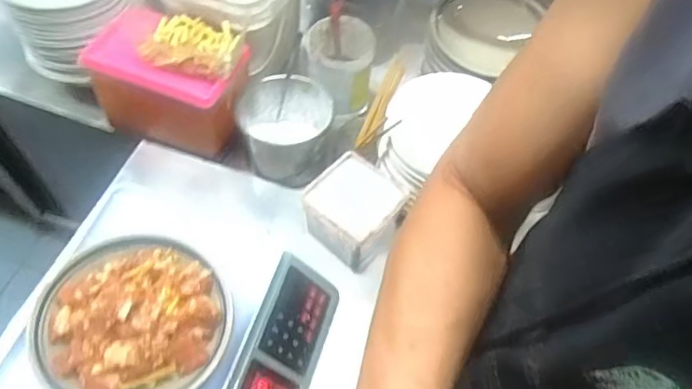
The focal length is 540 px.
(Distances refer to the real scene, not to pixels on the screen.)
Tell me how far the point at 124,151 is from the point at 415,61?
0.658 meters

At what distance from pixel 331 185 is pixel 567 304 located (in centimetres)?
48.7

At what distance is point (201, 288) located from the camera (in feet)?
1.854

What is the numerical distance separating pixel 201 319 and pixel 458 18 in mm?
607

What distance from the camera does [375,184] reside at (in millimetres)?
764

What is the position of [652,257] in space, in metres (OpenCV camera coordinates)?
(0.135, 0.028, 0.235)

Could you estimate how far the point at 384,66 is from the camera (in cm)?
106.9

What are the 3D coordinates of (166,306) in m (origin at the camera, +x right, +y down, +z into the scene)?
(-0.185, 0.116, 0.553)

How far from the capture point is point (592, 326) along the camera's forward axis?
26.9cm

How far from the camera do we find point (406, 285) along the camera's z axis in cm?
36.6

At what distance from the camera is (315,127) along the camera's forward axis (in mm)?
948

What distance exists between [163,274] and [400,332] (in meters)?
0.320

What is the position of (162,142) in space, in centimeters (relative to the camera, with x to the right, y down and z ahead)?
(-29.6, -8.3, 87.3)

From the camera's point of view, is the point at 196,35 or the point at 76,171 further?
the point at 76,171

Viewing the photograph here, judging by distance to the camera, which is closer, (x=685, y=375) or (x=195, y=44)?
(x=685, y=375)

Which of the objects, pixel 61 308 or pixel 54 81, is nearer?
pixel 61 308

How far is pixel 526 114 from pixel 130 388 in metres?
0.442

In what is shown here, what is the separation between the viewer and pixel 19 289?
1473 mm

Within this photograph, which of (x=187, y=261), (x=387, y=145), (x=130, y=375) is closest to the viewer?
(x=130, y=375)

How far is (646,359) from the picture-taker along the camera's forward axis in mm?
245

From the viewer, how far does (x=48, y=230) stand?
1537mm

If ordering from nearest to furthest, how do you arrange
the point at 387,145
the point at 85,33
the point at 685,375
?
the point at 685,375 → the point at 387,145 → the point at 85,33

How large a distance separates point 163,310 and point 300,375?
0.207 meters
